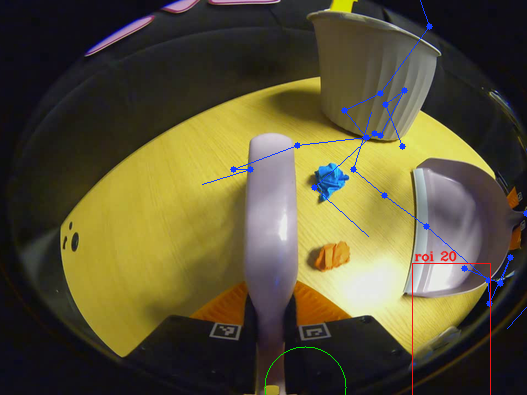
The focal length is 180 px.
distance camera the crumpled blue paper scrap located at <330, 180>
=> 18.5 cm
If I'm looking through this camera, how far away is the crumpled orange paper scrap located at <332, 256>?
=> 14.8 cm
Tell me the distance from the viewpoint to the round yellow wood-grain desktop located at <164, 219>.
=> 21.1 cm
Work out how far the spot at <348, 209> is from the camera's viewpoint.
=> 18.8 cm
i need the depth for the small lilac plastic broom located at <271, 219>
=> 11.3 cm
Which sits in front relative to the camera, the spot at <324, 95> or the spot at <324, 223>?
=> The spot at <324, 223>
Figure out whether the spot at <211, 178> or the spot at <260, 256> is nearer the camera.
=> The spot at <260, 256>
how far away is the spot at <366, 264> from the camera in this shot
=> 15.1 cm
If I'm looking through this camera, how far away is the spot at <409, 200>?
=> 18.1 cm
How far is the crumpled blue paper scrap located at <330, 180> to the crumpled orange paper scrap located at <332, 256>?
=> 9.3 cm
